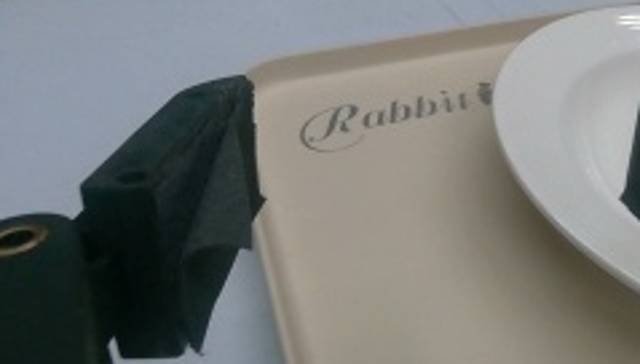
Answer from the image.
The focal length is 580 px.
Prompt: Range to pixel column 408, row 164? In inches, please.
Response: Somewhere near 9.9in.

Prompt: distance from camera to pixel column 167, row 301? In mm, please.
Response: Maybe 82mm.

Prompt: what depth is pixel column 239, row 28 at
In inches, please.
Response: Pixel column 239, row 28 sits about 14.2in away.

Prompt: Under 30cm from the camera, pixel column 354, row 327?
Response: Yes.

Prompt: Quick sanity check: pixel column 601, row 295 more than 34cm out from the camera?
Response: No.

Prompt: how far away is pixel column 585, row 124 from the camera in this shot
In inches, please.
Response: Roughly 9.3in.

